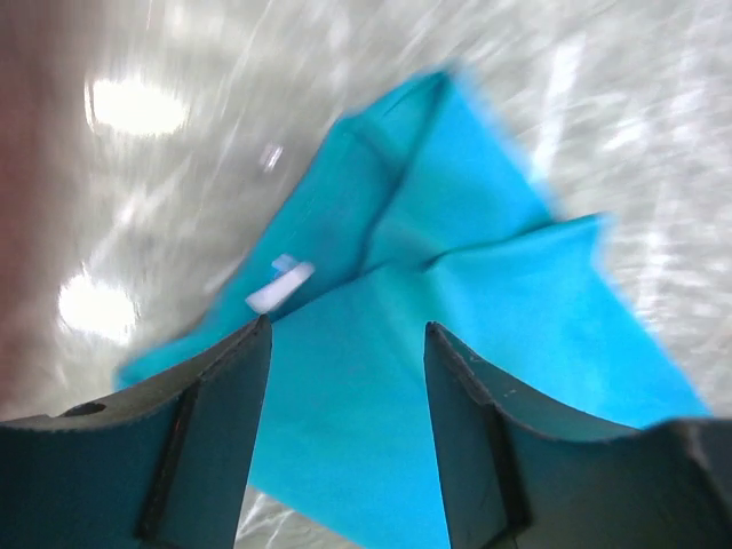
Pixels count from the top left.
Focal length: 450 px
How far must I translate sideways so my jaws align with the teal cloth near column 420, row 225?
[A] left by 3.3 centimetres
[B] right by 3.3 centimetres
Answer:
[B]
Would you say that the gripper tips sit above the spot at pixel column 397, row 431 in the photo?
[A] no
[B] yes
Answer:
[B]
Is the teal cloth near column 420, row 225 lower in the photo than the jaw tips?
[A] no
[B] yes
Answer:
[A]
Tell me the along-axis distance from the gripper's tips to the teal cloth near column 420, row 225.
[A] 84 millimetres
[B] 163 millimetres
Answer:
[A]
